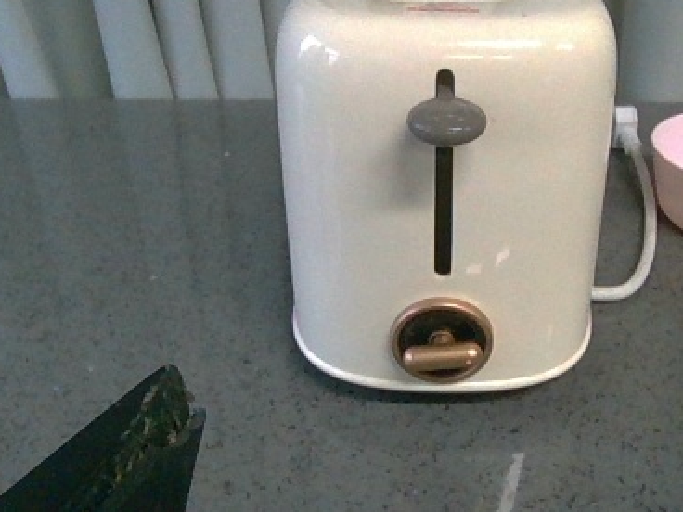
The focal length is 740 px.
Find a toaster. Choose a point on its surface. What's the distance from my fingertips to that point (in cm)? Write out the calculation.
Where the fingertips would meet: at (483, 376), depth ~ 10.2 cm
Toaster: at (446, 112), depth ~ 22.4 cm
Forward = object depth - fingertip depth = 22.4 - 10.2 = 12.2 cm
Right of the fingertips ~ -0.1 cm
Down from the fingertips ~ -5.4 cm
Total distance = sqrt(forward**2 + right**2 + down**2) = sqrt(12.2**2 + (-0.1)**2 + (-5.4)**2) = 13.3 cm
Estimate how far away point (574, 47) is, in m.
0.242
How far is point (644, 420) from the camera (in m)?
0.304
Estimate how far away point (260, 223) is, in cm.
44.5
